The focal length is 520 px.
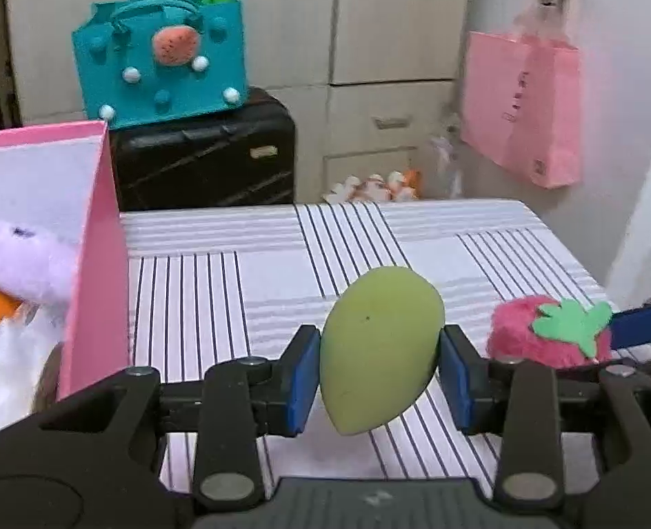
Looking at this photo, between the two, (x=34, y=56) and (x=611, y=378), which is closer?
(x=611, y=378)

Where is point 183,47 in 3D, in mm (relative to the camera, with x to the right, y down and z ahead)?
(-232, -338, 748)

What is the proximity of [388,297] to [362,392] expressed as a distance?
0.100 feet

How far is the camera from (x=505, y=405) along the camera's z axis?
10.3 centimetres

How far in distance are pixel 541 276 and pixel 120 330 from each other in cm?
29.8

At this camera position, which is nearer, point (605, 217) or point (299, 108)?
point (605, 217)

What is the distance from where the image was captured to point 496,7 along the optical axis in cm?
100.8

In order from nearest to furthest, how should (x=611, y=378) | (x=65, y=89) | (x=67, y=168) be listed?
1. (x=611, y=378)
2. (x=67, y=168)
3. (x=65, y=89)

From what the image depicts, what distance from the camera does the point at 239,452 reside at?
6.9cm

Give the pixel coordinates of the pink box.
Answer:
(97,234)

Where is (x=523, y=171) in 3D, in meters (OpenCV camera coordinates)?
(0.365, -0.170, 0.894)

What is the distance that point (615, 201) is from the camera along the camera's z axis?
30.38 inches

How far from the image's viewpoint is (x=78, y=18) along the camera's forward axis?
2.696 feet

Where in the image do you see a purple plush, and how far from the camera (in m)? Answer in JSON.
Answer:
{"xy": [18, 261], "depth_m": 0.223}

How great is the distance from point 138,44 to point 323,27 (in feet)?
1.429

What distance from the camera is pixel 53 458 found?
0.060 m

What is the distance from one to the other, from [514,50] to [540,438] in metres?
0.967

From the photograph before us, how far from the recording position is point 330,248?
15.14 inches

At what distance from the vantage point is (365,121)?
3.935 feet

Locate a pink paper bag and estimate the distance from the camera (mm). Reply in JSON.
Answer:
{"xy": [521, 103], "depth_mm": 881}

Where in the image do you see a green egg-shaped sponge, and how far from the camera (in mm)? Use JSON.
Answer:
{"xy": [380, 347], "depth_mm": 150}
